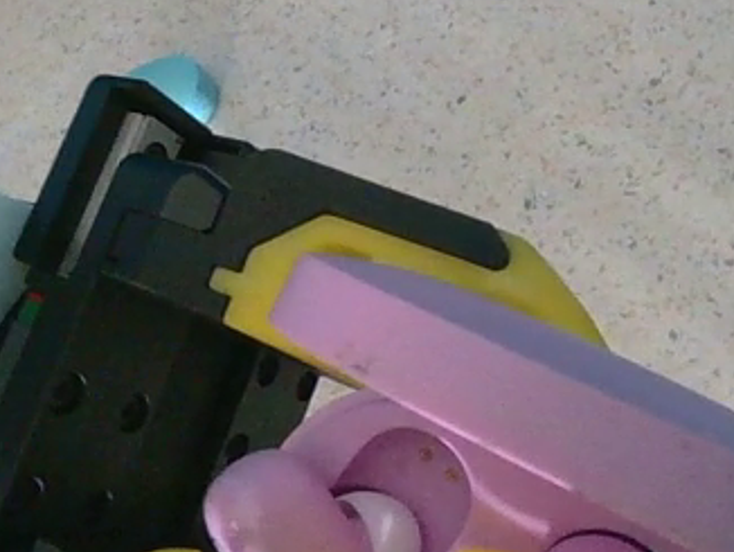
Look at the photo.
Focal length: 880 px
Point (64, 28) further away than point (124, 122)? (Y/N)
Y.

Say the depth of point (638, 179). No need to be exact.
Relative to the camera, point (638, 179) sits at a depth of 37 centimetres.

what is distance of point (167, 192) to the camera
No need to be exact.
Looking through the camera, point (167, 192) is about 14 centimetres away.

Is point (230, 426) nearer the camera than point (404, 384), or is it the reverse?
In the depth comparison of point (230, 426) and point (404, 384), the closer one is point (404, 384).

